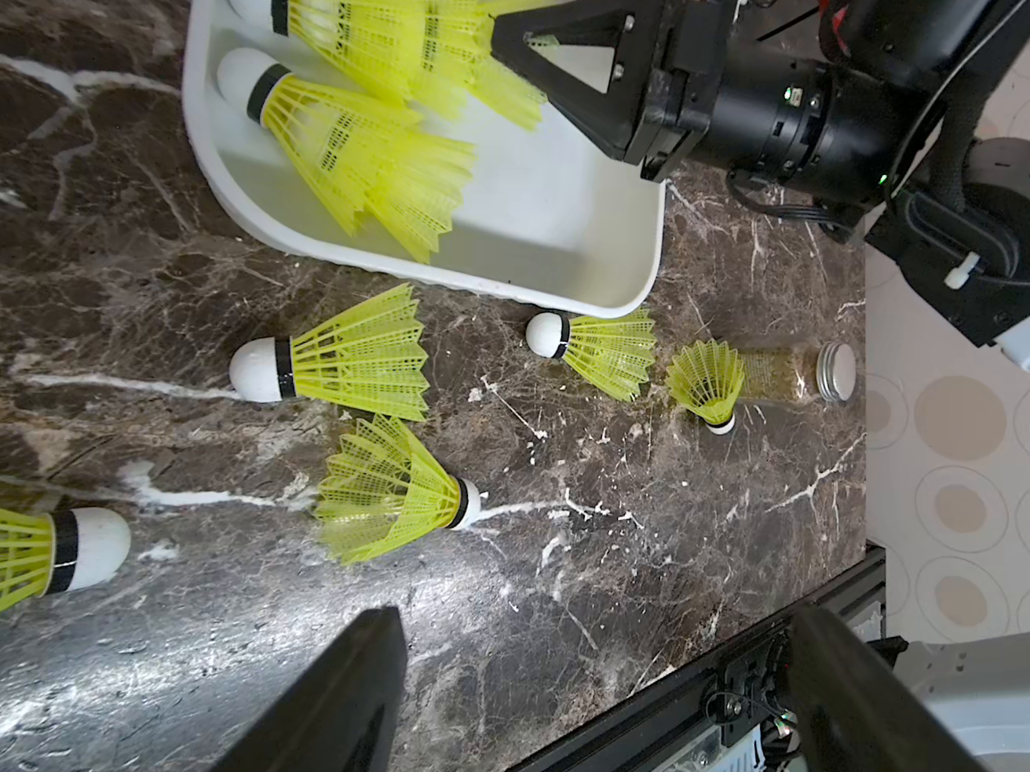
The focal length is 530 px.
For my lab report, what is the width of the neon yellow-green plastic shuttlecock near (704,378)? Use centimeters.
Roughly 5.9 cm

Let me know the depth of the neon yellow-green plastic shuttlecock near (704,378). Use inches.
Roughly 17.1 in

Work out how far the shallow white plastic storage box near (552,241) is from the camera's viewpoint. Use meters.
Roughly 0.359 m

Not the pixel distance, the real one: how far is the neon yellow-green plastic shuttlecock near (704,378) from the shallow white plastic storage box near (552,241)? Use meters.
Roughly 0.169 m

